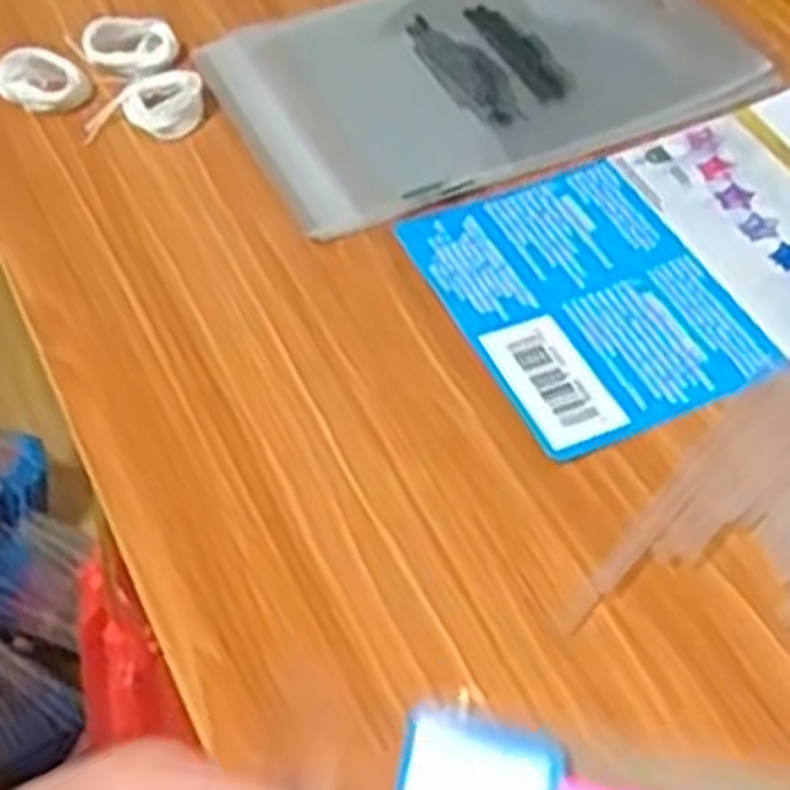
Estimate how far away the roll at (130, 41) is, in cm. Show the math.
Endpoints: (80, 43), (180, 48)
Real span ≈ 3.8 cm
Span in pixels = √((180 - 80)² + (48 - 43)²) = 100 px
Focal length ≈ 1380 px
Depth = focal length × real span / span in pixels = 1380 × 3.8 / 100 = 52.4 cm
